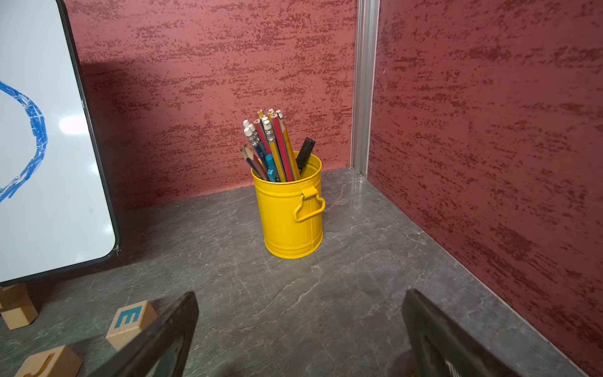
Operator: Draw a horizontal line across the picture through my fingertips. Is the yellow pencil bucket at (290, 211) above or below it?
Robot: Above
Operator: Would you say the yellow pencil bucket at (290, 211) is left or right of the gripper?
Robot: Left
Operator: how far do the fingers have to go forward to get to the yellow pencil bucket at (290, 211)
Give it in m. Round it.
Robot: 0.15 meters
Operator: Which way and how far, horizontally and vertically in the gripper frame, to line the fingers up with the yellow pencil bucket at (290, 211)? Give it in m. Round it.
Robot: 0.01 meters to the left, 0.05 meters down
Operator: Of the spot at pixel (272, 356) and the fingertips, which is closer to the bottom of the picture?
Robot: The spot at pixel (272, 356)
